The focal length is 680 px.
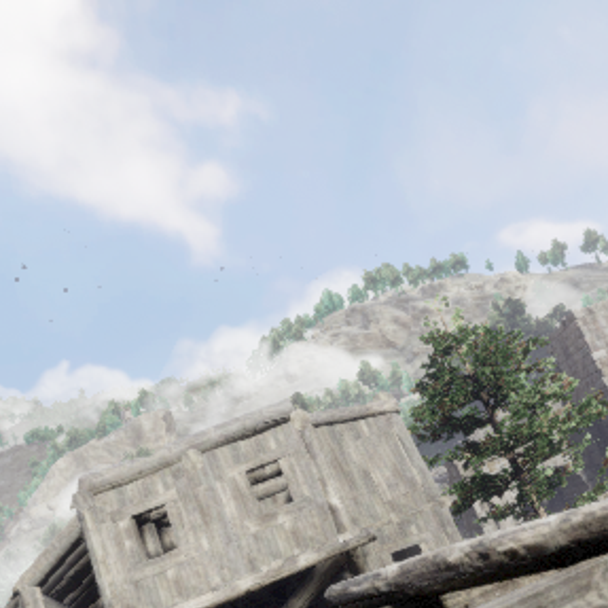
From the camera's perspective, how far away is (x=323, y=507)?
13.1 metres

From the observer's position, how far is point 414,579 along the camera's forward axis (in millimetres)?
6449

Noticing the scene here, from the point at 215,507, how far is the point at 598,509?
9601mm

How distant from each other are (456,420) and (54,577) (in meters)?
10.7

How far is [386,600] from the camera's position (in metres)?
6.81

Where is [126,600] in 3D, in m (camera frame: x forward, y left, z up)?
(12.71, 3.32, -5.68)

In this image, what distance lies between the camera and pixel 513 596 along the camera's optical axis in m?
4.62

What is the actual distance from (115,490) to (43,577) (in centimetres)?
343

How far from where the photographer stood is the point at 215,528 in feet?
43.0

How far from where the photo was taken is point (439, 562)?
6.20 m

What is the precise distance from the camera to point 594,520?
493cm

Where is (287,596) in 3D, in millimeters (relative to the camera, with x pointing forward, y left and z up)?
(14512, 358, -6565)

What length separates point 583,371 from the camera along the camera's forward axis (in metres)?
30.4

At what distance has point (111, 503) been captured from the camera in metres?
13.5

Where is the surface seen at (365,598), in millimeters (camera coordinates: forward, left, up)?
(7012, -674, -3240)

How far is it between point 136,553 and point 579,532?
10.1 meters

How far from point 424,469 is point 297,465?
3697 mm
